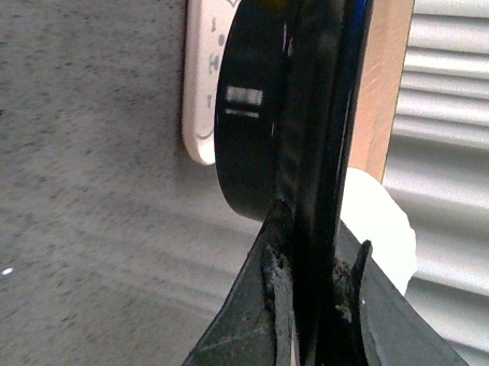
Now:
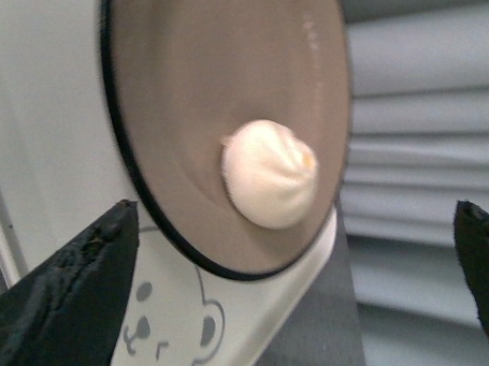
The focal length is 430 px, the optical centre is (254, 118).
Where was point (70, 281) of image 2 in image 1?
on the gripper
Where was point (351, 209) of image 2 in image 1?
hidden
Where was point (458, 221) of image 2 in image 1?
on the gripper
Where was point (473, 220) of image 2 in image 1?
on the gripper
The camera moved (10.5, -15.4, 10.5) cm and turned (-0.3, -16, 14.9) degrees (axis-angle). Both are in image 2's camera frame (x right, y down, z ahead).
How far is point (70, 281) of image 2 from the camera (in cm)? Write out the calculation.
Match in image 1: it moves with the camera, so can't triangulate
Estimated depth: about 7.2 cm
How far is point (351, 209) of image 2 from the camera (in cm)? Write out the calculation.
Match in image 1: hidden, so can't triangulate
Estimated depth: about 45.1 cm
